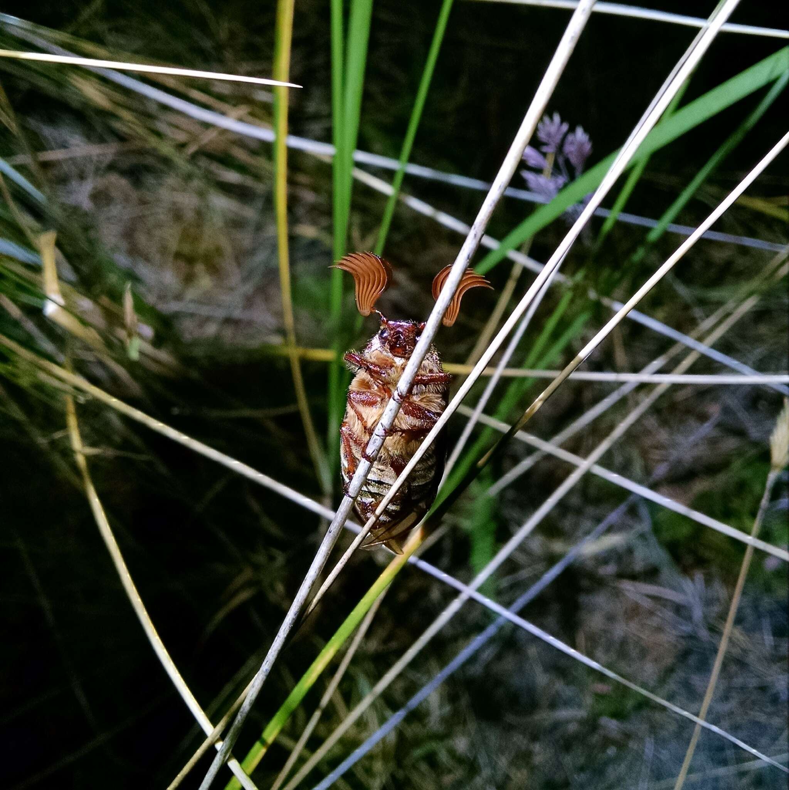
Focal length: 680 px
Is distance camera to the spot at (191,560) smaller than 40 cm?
Yes
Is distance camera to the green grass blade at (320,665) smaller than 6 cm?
No
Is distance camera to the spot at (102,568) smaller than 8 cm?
No
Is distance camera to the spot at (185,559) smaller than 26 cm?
Yes
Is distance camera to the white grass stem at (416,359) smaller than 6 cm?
No
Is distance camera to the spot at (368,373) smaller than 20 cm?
Yes
